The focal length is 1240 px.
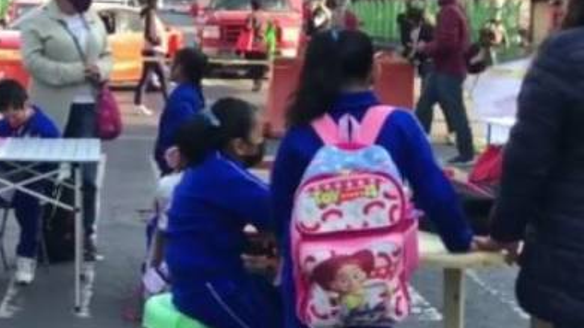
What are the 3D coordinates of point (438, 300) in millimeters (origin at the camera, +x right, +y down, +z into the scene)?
(848, 795, 7396)

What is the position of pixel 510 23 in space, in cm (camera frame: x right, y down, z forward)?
(689, -448, 4049)

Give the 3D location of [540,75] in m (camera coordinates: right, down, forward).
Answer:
(0.74, -0.27, 3.82)

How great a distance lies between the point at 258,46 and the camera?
23738 millimetres

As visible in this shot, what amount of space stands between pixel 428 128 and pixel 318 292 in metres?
10.7

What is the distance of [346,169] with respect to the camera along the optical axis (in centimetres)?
376

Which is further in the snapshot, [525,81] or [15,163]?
[15,163]

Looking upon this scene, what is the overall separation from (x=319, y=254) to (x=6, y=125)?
3.80 meters

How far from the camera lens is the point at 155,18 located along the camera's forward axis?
714 inches

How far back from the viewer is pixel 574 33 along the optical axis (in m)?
3.83

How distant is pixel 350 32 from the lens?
13.2 feet

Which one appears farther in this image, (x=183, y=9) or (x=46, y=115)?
(x=183, y=9)

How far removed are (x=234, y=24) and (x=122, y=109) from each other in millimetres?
7136

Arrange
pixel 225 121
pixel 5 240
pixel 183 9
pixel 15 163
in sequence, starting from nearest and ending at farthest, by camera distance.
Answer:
pixel 225 121 < pixel 15 163 < pixel 5 240 < pixel 183 9

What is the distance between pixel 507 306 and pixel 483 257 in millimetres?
3049

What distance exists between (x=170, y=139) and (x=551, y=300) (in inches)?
117

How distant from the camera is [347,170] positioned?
12.3 feet

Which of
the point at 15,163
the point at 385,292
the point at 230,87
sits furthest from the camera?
the point at 230,87

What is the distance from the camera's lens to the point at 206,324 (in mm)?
4590

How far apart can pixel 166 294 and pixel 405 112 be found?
1523mm

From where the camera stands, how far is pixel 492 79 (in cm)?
1193

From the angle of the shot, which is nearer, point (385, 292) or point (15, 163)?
point (385, 292)

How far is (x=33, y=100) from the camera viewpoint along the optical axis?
24.6 feet
